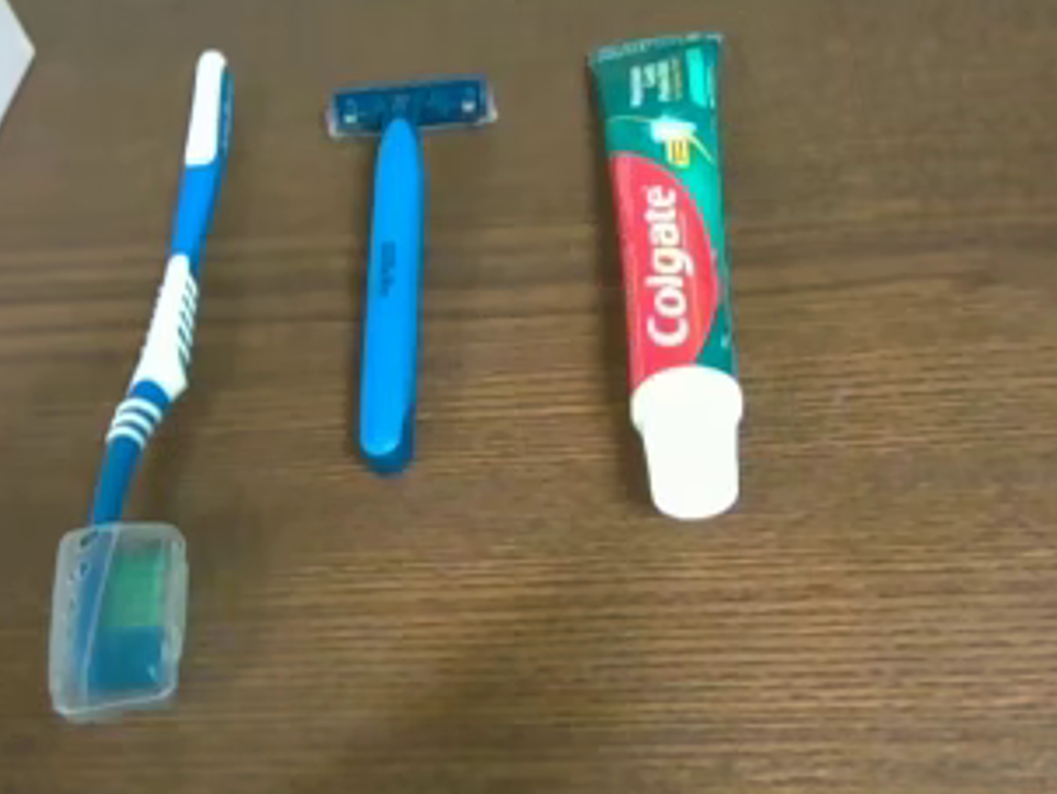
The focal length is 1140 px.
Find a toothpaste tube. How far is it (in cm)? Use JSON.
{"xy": [649, 78], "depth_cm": 28.3}
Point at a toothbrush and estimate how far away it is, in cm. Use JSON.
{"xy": [159, 376], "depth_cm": 24.9}
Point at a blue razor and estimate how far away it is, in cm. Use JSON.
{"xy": [393, 113], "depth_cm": 29.9}
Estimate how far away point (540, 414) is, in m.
0.244
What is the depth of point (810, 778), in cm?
19.4
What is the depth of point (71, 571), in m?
0.223
